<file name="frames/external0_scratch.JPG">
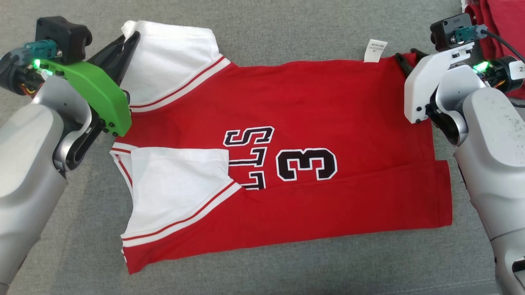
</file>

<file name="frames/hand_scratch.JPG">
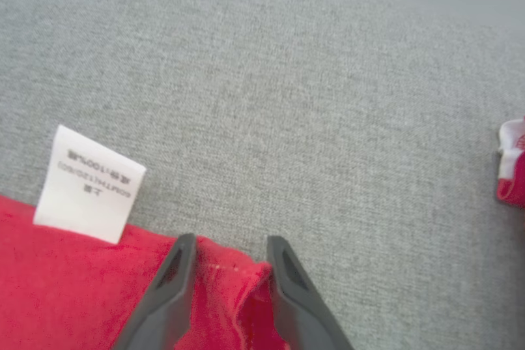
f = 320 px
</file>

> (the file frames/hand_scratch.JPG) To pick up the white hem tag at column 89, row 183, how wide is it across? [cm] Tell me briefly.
Somewhere near 2.6 centimeters.
